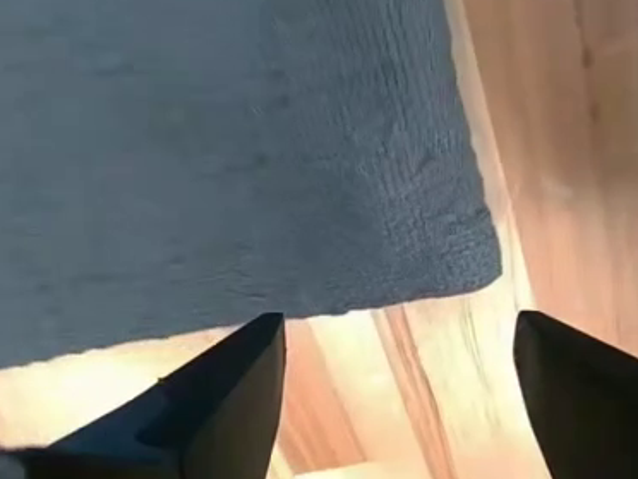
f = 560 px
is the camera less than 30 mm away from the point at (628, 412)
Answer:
nope
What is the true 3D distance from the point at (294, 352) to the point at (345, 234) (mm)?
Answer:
41 mm
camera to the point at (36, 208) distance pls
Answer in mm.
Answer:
154 mm
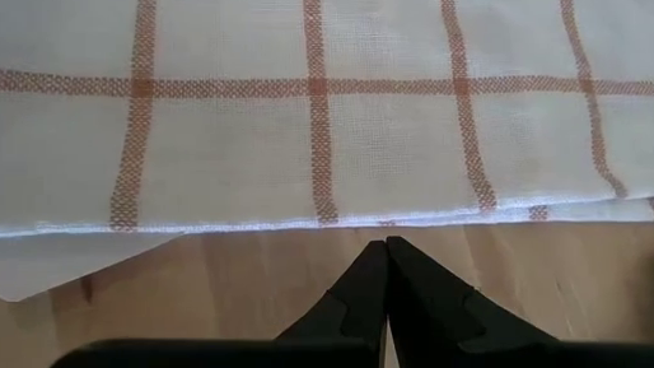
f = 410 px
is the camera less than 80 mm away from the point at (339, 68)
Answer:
nope
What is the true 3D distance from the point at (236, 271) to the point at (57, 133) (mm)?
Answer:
71 mm
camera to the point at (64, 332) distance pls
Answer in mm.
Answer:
124 mm
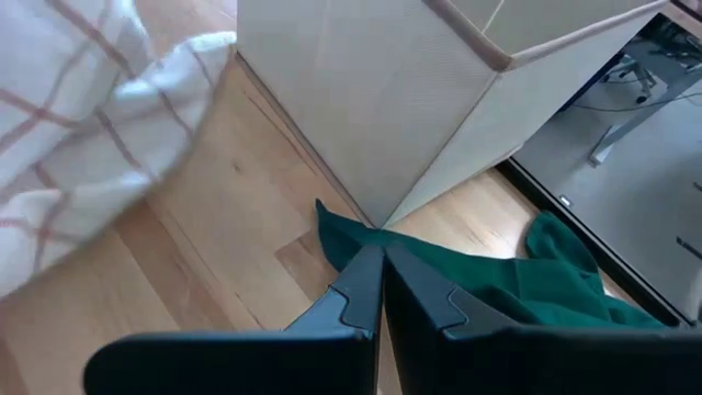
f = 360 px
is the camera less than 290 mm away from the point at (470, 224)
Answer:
nope
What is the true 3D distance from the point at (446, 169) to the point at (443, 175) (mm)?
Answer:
17 mm
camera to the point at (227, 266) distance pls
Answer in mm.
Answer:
279 mm
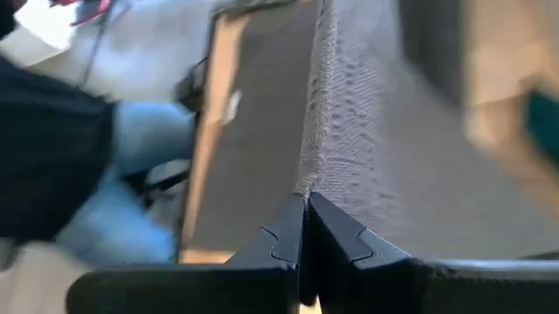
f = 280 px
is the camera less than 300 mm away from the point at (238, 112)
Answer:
nope
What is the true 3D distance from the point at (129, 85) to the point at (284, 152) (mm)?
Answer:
1976 mm
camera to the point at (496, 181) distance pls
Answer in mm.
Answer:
289 mm
